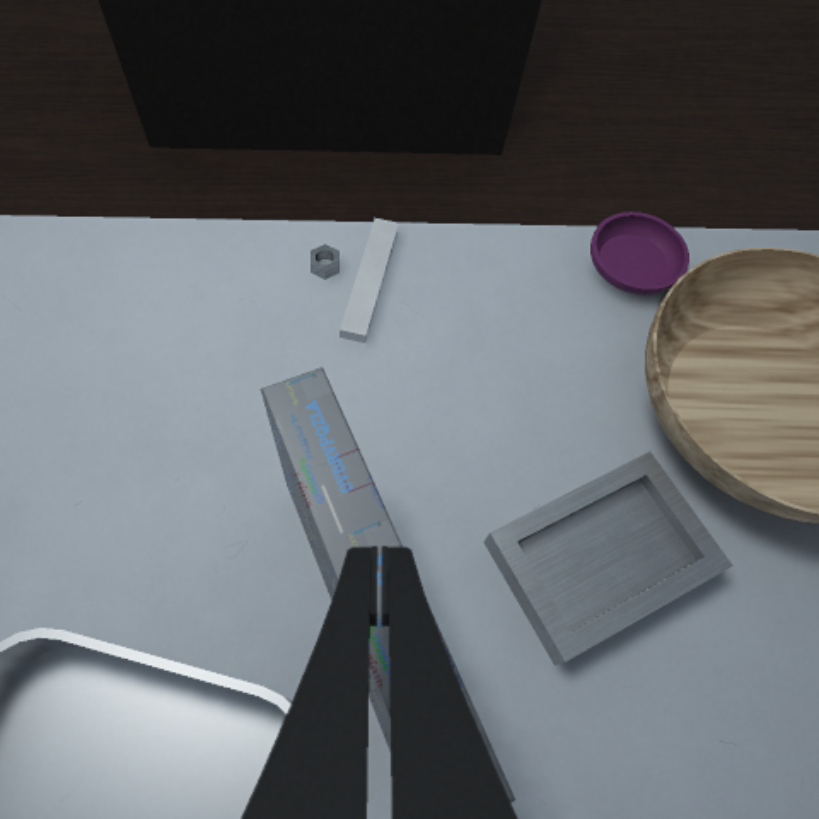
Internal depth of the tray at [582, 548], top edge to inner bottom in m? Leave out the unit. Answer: 0.008
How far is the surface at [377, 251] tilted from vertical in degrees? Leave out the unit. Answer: 89
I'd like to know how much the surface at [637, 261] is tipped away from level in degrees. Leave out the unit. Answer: 0
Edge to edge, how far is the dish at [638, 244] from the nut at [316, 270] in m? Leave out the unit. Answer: 0.142
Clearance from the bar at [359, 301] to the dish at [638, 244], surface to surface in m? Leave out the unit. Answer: 0.110
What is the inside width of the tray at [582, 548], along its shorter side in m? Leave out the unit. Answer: 0.043
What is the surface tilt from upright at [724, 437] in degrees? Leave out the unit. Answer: 90
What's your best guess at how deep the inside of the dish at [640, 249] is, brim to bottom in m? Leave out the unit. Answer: 0.011
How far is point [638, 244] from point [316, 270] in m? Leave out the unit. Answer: 0.189
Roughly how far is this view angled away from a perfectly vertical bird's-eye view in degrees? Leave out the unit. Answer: 26
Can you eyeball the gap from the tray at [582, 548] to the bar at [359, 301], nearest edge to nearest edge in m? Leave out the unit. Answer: 0.121
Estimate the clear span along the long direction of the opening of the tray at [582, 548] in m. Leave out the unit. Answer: 0.071
